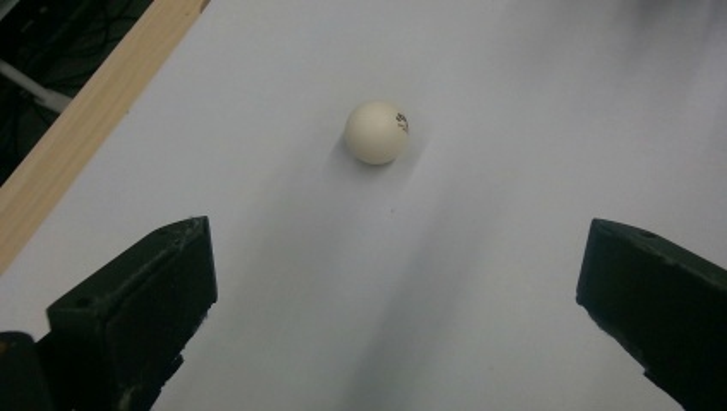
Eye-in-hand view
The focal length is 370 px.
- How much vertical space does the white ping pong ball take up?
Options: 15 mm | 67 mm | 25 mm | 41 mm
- 41 mm
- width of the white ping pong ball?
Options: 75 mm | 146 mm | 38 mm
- 38 mm
